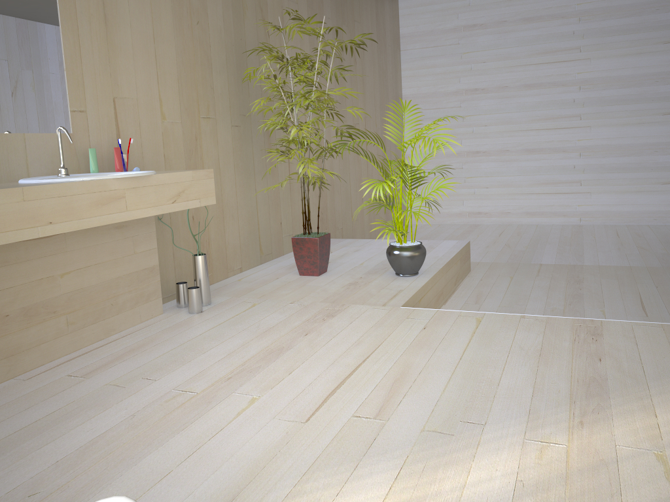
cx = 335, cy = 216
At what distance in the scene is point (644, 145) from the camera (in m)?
6.79

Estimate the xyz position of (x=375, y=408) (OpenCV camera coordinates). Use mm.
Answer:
(133, 624, 1883)

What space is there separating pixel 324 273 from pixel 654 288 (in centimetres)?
234

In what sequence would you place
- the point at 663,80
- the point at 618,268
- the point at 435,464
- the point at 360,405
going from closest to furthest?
the point at 435,464 → the point at 360,405 → the point at 618,268 → the point at 663,80

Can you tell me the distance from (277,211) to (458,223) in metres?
3.80

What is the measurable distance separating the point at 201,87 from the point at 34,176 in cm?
138

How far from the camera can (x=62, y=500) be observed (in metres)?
1.46

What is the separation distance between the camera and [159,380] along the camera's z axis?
7.28 feet

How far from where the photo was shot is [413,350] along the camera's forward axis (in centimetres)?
239

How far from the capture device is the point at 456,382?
2053 mm

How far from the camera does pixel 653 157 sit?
6762 millimetres

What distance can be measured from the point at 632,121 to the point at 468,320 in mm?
5220

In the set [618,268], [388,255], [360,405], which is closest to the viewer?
[360,405]

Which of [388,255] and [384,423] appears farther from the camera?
[388,255]

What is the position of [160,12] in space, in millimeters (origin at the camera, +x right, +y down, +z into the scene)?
(-1005, -1174, 3338)

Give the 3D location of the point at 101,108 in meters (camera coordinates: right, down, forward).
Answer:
(-1.18, -0.54, 2.93)

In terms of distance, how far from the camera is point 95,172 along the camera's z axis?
9.10ft

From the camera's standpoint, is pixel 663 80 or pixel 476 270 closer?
pixel 476 270

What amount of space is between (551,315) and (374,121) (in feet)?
12.2

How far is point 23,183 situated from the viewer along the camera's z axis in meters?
2.27

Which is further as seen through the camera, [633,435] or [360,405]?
[360,405]

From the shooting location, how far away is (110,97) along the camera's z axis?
9.79 ft

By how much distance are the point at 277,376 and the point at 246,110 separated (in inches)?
97.1
